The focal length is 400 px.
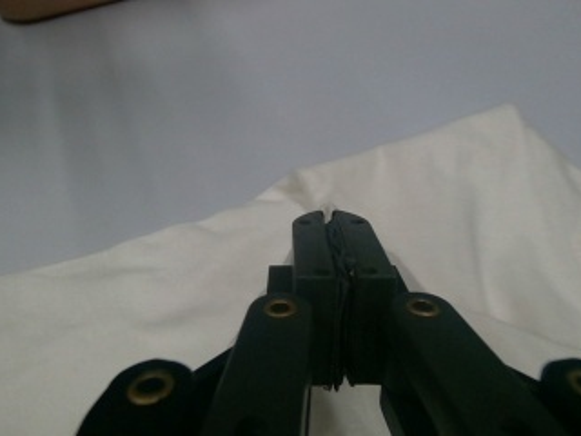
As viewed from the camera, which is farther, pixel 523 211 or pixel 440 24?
pixel 440 24

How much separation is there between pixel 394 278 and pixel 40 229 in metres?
0.18

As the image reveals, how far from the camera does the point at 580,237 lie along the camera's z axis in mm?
171

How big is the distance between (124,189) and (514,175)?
19.6 cm

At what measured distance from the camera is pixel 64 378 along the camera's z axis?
151mm

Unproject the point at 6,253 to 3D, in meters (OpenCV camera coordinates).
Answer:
(-0.135, 0.017, 0.188)

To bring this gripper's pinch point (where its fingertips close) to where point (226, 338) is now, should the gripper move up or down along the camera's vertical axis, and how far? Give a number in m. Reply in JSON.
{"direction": "down", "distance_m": 0.042}

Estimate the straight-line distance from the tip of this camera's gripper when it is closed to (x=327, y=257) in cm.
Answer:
2.5

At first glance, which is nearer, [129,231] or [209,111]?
[129,231]

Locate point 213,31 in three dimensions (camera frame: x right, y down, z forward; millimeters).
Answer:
(-55, -133, 282)

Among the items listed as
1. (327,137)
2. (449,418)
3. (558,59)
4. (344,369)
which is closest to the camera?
(449,418)

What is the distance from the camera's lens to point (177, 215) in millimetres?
195

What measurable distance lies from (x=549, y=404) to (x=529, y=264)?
128 millimetres

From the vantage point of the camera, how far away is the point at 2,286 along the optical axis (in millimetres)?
173

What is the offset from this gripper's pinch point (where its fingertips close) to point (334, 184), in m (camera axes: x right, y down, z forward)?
(0.011, -0.022, 0.073)

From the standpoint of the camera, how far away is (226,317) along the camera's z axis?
162mm

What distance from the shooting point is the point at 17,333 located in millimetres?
161

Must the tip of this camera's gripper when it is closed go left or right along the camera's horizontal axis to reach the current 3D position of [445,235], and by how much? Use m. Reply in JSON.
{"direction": "right", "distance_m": 0.059}

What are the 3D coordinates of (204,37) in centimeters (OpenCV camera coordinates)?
(-6.1, -12.8, 27.9)

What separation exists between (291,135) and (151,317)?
0.12m

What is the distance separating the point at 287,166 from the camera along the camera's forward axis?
0.688 feet

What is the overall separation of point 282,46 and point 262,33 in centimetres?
2.1

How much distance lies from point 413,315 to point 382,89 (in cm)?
19.7

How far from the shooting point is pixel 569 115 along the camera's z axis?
8.76 inches

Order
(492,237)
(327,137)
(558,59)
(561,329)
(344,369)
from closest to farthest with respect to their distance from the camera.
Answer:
(344,369)
(561,329)
(492,237)
(327,137)
(558,59)

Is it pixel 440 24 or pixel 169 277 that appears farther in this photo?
pixel 440 24

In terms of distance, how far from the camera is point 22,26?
297mm
